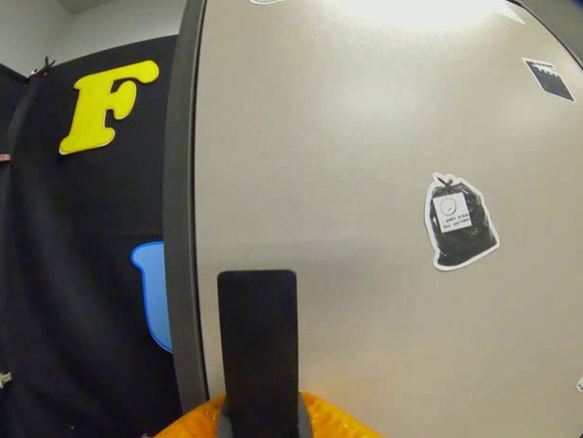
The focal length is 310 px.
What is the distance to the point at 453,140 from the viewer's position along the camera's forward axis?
169mm

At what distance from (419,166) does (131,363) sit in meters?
0.682

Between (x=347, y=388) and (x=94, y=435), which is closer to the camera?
(x=347, y=388)

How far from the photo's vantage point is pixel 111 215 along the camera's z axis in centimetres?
59.5

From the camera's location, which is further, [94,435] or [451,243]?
[94,435]

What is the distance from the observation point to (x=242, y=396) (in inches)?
3.82

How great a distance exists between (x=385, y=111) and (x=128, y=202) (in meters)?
0.620

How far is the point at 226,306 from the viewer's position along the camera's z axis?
0.103m

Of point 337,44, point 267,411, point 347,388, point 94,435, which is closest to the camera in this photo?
point 267,411

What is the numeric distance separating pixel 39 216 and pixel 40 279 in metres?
0.169

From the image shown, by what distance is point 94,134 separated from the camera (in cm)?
63.0

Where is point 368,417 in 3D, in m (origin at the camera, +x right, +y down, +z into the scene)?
(0.049, 0.125, 0.133)

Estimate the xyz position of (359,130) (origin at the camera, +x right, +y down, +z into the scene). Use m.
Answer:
(0.039, -0.058, 0.163)

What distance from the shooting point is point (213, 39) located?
0.557ft

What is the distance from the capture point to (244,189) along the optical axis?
0.494 ft

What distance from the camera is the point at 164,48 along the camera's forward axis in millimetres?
765

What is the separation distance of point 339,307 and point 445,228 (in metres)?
0.079
